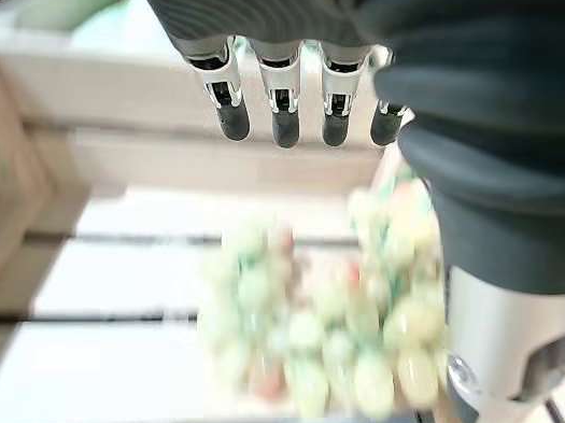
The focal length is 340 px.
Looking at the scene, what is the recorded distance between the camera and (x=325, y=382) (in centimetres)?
20.9

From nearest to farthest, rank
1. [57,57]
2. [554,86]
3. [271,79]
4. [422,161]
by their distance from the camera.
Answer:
[554,86] < [422,161] < [271,79] < [57,57]

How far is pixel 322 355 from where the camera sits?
208mm

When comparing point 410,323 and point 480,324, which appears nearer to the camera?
point 480,324

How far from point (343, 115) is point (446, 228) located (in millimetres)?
113

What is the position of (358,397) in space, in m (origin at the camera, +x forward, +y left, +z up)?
(0.195, -0.045, -0.110)

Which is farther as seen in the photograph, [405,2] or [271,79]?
[271,79]

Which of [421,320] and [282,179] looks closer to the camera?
[421,320]

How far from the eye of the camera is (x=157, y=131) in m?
0.329

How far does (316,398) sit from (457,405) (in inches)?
5.50

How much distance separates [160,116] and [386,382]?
283mm

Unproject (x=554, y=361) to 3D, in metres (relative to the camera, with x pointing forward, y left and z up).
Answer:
(0.062, -0.054, -0.030)

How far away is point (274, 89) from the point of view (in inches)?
5.83

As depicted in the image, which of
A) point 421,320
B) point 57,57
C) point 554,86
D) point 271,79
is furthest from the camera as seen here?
point 57,57

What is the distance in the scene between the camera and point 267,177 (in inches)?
14.12

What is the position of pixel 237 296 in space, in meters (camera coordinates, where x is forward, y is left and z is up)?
(0.237, 0.031, -0.059)

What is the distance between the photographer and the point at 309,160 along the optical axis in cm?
34.8

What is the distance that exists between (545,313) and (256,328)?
186 mm

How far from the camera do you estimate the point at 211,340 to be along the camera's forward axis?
0.228 meters

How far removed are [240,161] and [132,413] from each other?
22.5 cm

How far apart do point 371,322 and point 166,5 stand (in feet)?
0.605

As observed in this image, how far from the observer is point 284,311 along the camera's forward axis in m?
0.218

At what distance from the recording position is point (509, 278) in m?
0.057
